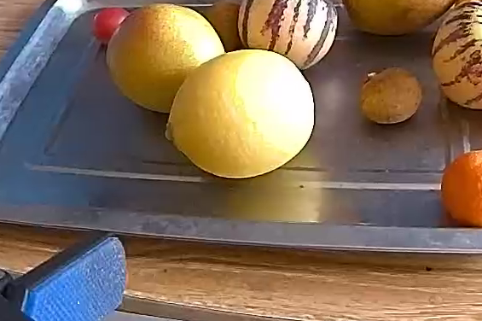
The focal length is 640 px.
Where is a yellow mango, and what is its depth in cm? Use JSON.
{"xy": [161, 55], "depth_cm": 29.3}
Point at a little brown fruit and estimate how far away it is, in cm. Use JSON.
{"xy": [390, 95], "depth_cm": 30.0}
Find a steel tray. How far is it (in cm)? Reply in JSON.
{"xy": [15, 127], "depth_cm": 31.9}
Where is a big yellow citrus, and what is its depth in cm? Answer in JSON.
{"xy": [242, 111], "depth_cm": 26.0}
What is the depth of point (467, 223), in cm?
25.0
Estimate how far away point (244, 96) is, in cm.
26.1
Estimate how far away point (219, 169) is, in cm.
26.8
